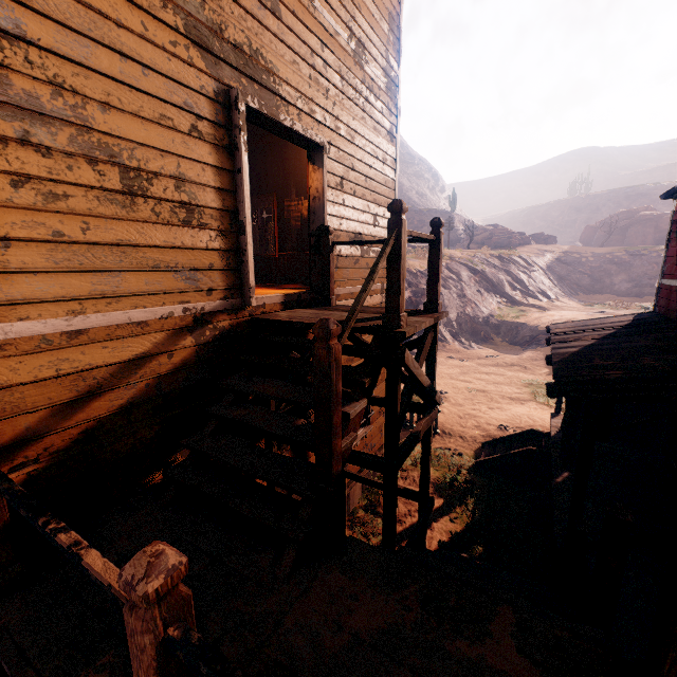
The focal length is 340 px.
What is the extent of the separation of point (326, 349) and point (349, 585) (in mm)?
1557

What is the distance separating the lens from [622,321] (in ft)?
27.5

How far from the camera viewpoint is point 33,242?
2.39 metres

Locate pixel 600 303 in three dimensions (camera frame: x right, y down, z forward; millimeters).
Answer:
(23759, -3216, 30719)

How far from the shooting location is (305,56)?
15.2ft

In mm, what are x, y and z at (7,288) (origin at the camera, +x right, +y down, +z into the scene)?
(-2239, -340, 2293)

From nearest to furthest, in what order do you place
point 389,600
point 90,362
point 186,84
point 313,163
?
point 389,600
point 90,362
point 186,84
point 313,163

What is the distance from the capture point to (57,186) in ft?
8.12

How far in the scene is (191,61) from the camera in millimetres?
3242

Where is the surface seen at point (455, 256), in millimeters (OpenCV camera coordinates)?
(10813, -7583, 31312)

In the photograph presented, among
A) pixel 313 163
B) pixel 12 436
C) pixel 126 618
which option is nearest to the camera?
pixel 126 618

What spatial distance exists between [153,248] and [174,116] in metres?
1.24

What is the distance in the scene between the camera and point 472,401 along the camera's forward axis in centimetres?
1373

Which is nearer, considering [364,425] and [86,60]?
[86,60]

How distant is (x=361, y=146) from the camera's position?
6168 millimetres

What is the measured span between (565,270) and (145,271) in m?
45.1

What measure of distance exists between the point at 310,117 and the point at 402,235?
302cm

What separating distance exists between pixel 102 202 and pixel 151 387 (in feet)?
5.41

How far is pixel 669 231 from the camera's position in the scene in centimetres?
837

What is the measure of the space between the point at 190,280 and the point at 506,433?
36.5 feet

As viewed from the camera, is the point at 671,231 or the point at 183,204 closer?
the point at 183,204

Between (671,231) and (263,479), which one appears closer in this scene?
(263,479)

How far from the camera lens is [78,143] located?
2.55 m
